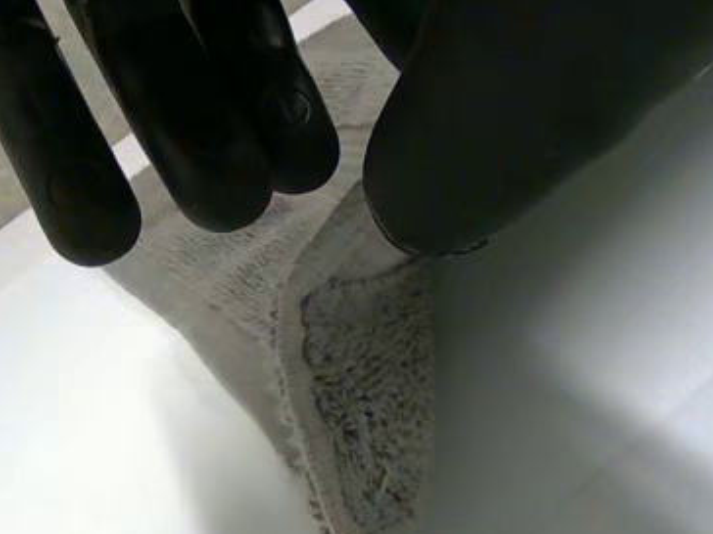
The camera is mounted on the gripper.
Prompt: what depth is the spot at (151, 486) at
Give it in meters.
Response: 0.221 meters

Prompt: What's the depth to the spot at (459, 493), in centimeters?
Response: 16.5 centimeters

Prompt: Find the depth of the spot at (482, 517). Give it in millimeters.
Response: 158 millimeters

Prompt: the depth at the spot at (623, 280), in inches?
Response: 7.4 inches

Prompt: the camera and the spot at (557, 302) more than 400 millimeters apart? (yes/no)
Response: No

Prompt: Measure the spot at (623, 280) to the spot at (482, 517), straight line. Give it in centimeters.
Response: 6.8 centimeters

